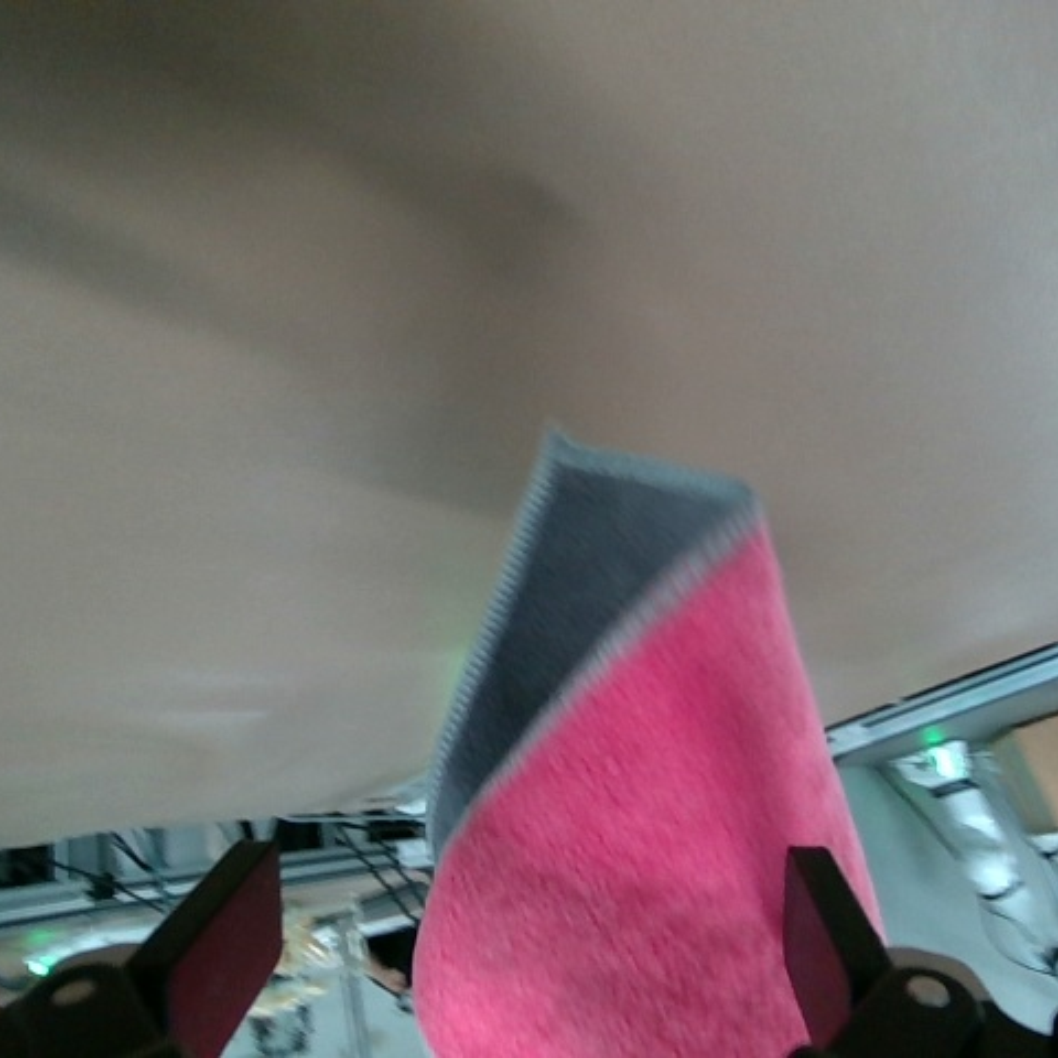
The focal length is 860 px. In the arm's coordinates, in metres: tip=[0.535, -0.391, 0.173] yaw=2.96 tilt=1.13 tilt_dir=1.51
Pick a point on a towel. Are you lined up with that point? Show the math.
Towel: at (640, 882)
Spot straight below the gripper: (376, 189)
Offset right in the picture ≈ 0.020 m
Offset up in the picture ≈ -0.018 m
Picture right, in the arm's axes = (cos(yaw), sin(yaw)) = (cos(2.96), sin(2.96)) = (-0.984, 0.181)
Picture up, in the arm's axes = (-sin(yaw), cos(yaw)) = (-0.181, -0.984)
Move = offset right · picture right + offset up · picture up = 0.020 · (-0.984, 0.181) + (-0.018) · (-0.181, -0.984) = (-0.016, 0.021) m
New position = tip + move = (0.535, -0.391) + (-0.016, 0.021) = (0.519, -0.370) m
Distance to move = √((-0.016)² + 0.021²) = 0.026 m
Lined up (within 0.02 m)? 0.026 ≥ 0.02, so no
